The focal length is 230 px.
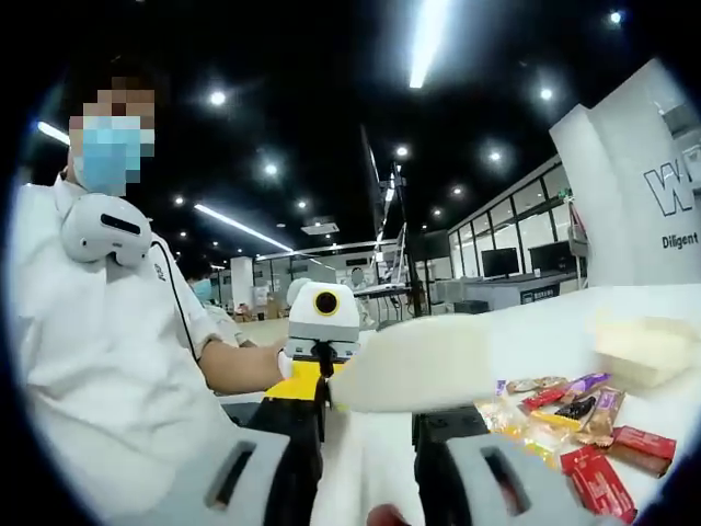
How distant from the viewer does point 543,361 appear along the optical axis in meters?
0.250

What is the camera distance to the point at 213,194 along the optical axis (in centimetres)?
315.1

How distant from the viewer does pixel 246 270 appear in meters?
5.158

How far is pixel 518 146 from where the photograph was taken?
2517mm

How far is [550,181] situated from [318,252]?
15.712 feet

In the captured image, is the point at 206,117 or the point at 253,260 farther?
the point at 253,260

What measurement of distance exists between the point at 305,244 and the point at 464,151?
372.9cm

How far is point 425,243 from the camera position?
2.925 metres

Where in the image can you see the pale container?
[645, 351]

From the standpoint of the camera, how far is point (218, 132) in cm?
194.7

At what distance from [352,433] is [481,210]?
5.612 meters

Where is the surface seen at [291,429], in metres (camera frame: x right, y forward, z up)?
(-0.024, 0.063, -0.052)

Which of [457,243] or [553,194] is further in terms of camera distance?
[457,243]

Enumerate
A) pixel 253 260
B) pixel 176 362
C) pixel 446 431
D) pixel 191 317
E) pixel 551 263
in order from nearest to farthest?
pixel 446 431 < pixel 176 362 < pixel 191 317 < pixel 551 263 < pixel 253 260

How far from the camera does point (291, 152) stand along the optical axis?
8.824ft

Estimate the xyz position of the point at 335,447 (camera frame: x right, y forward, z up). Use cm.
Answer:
(-2.5, 16.8, -15.8)

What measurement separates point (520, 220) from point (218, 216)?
5.901 metres

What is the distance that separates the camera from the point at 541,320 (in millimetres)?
461

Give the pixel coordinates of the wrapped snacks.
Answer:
[575, 422]
